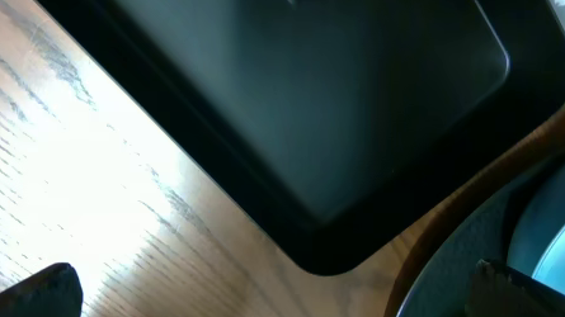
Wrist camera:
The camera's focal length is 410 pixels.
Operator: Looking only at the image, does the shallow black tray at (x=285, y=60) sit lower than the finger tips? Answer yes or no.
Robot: No
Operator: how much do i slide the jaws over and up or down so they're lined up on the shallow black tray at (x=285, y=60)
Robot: Right by 0.2 inches, up by 0.3 inches
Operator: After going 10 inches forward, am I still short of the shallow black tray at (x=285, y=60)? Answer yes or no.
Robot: No
